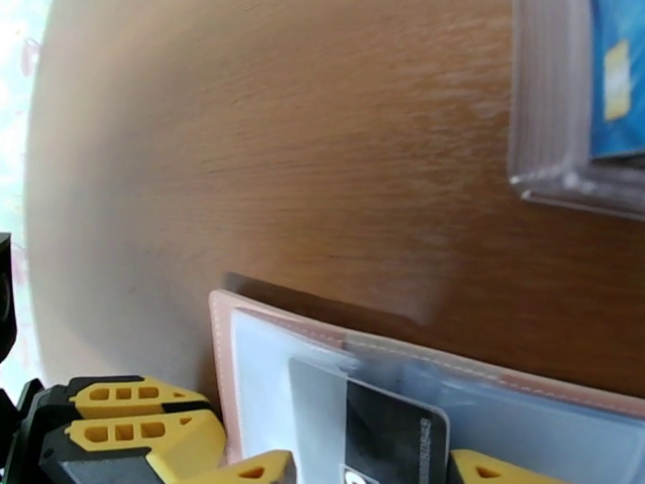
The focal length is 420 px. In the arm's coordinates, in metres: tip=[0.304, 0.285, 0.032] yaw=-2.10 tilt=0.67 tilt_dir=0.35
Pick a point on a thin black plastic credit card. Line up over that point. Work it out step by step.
Thin black plastic credit card: pixel (390, 457)
Spot straight below the gripper: (403, 447)
Gap right in the image ≈ -0.004 m
Gap up in the image ≈ -0.005 m
Image right, in the arm's axes = (cos(yaw), sin(yaw)) = (cos(-2.10), sin(-2.10)) = (-0.505, -0.863)
Image up, in the arm's axes = (-sin(yaw), cos(yaw)) = (0.863, -0.505)
Move = gap right × image right + gap up × image up = -0.004 × (-0.505, -0.863) + (-0.005) × (0.863, -0.505) = (-0.002, 0.006) m
New position = tip + move = (0.304, 0.285) + (-0.002, 0.006) = (0.302, 0.291) m
Distance to move = √((-0.002)² + 0.006²) = 0.006 m
Lined up to begin with (within 0.02 m)? 0.006 < 0.02, so yes
